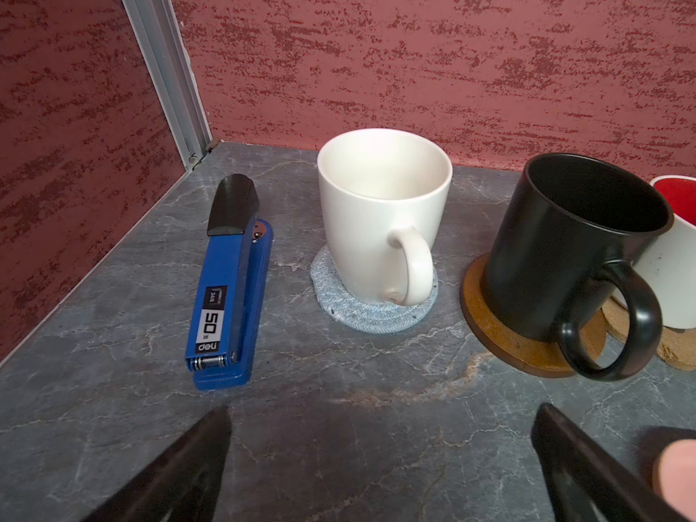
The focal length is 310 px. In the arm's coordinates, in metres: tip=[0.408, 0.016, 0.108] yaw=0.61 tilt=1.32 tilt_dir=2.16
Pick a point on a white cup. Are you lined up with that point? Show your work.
White cup: at (373, 213)
Going straight down, the gripper lands at: (367, 507)
Gap right in the image ≈ -0.002 m
Gap up in the image ≈ 0.097 m
Image right, in the arm's axes = (cos(yaw), sin(yaw)) = (cos(0.61), sin(0.61)) = (0.820, 0.573)
Image up, in the arm's axes = (-sin(yaw), cos(yaw)) = (-0.573, 0.820)
Move = gap right × image right + gap up × image up = -0.002 × (0.820, 0.573) + 0.097 × (-0.573, 0.820) = (-0.057, 0.078) m
Target = tip + move = (0.408, 0.016) + (-0.057, 0.078) = (0.351, 0.094) m
Distance to move = √((-0.057)² + 0.078²) = 0.097 m
Lined up (within 0.02 m)? 0.097 ≥ 0.02, so no
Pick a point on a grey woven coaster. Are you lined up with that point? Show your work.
Grey woven coaster: at (363, 317)
Going straight down, the gripper lands at: (367, 507)
Gap right in the image ≈ -0.006 m
Gap up in the image ≈ 0.105 m
Image right, in the arm's axes = (cos(yaw), sin(yaw)) = (cos(0.61), sin(0.61)) = (0.820, 0.573)
Image up, in the arm's axes = (-sin(yaw), cos(yaw)) = (-0.573, 0.820)
Move = gap right × image right + gap up × image up = -0.006 × (0.820, 0.573) + 0.105 × (-0.573, 0.820) = (-0.065, 0.083) m
Target = tip + move = (0.408, 0.016) + (-0.065, 0.083) = (0.343, 0.099) m
Distance to move = √((-0.065)² + 0.083²) = 0.105 m
Lined up (within 0.02 m)? 0.105 ≥ 0.02, so no
